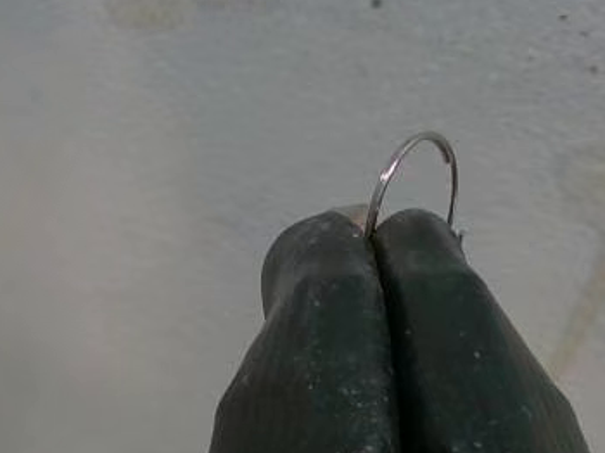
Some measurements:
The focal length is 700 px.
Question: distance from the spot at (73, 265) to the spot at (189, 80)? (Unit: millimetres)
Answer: 135 mm

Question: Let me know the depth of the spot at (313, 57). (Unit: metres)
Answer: 0.301 m

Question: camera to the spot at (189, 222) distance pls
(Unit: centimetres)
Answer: 35.4 cm

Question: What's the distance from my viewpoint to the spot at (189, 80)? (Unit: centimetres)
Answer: 32.9 cm

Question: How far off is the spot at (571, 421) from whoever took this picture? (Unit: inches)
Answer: 2.5 in

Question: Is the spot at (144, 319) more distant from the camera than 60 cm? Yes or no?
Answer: no

